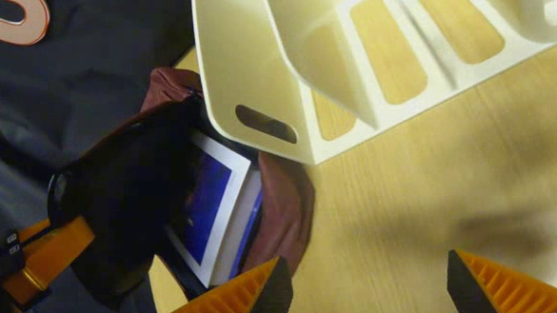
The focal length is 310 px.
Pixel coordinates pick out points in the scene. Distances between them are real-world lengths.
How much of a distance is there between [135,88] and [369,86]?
2.099ft

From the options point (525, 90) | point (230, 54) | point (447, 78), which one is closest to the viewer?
point (525, 90)

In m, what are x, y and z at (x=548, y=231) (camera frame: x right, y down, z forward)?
(0.188, 0.069, 0.150)

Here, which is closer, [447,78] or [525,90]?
[525,90]

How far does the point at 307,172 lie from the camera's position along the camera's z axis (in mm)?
327

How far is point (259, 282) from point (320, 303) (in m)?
0.197

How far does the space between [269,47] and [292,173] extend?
0.575ft

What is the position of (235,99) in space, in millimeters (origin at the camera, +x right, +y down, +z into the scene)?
(-42, -59, 281)

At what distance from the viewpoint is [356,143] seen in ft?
0.953

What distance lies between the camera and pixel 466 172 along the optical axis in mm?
209

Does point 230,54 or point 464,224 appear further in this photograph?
point 230,54

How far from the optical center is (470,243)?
0.637 feet

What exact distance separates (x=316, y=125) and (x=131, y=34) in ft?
1.578

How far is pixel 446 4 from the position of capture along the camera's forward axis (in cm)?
24.3

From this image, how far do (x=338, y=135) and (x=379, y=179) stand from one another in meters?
0.071

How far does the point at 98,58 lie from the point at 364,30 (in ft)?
1.938

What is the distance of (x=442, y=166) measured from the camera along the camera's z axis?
0.741ft

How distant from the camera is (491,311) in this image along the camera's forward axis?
74 millimetres

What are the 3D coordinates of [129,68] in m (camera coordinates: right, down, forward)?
(-0.365, -0.221, 0.636)

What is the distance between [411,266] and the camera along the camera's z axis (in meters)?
0.227

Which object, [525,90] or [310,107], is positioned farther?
[310,107]

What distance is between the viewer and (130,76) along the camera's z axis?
2.189 ft

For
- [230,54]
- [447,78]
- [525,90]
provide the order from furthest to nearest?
[230,54], [447,78], [525,90]
